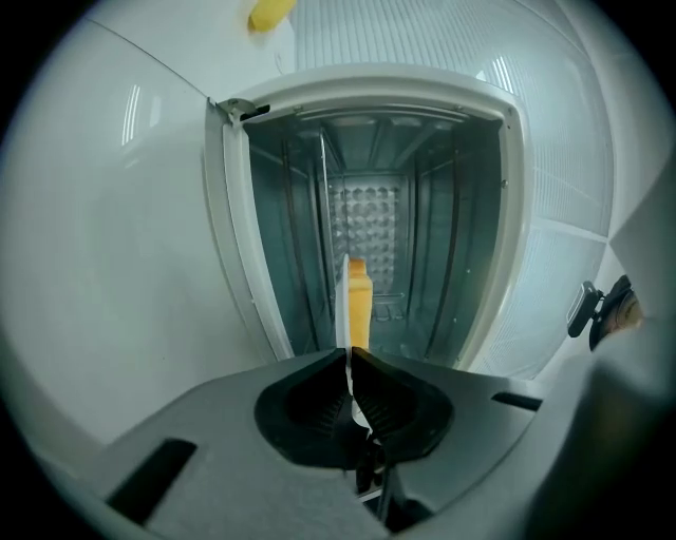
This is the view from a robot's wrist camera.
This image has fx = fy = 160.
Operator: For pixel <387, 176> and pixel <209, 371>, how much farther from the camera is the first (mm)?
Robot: 206
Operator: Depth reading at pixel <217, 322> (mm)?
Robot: 101
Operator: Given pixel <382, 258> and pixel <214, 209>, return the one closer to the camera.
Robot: pixel <214, 209>
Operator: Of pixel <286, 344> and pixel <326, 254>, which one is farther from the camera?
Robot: pixel <326, 254>
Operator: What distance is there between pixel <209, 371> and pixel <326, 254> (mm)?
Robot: 286
